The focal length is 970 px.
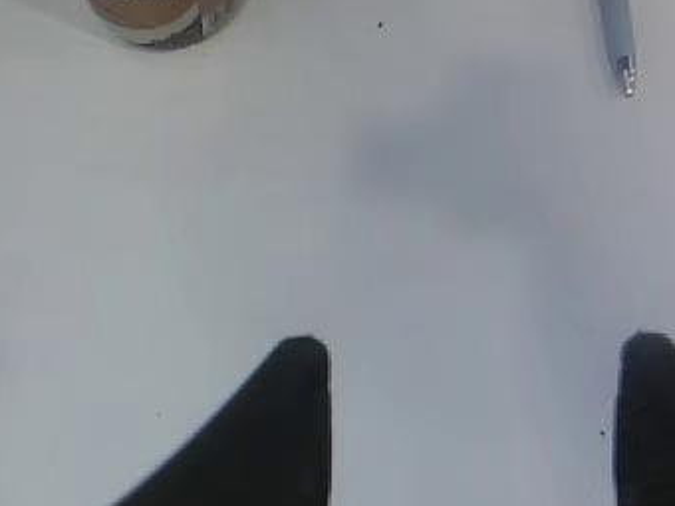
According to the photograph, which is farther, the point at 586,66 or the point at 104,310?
the point at 586,66

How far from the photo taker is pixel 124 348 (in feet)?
1.16

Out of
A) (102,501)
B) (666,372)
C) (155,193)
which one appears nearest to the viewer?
(666,372)

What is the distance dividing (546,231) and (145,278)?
5.86 inches

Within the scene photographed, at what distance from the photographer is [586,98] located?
1.267 ft

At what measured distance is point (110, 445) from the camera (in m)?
0.35

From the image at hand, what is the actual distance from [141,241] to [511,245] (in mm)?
135

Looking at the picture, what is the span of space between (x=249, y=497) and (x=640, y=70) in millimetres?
345

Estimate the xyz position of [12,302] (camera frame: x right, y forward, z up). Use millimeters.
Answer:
(-110, 356, -16)

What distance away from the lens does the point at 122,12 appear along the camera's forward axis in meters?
0.35

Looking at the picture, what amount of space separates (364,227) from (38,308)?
4.53 inches

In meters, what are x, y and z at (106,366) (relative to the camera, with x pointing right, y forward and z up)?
(-0.078, 0.353, -0.038)

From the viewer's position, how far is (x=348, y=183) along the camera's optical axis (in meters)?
0.37

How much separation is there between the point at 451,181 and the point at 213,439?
28.7 centimetres

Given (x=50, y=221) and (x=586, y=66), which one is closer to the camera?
(x=50, y=221)

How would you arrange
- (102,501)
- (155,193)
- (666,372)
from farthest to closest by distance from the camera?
(155,193)
(102,501)
(666,372)

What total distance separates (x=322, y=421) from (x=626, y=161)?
0.968ft

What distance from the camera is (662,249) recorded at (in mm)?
373

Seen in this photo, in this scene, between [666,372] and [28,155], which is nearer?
[666,372]

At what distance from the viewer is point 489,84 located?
15.16 inches

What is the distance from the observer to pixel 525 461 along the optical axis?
352 mm

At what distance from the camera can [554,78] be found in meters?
0.39

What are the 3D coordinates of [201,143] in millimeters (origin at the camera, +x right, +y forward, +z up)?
(-51, 373, 41)
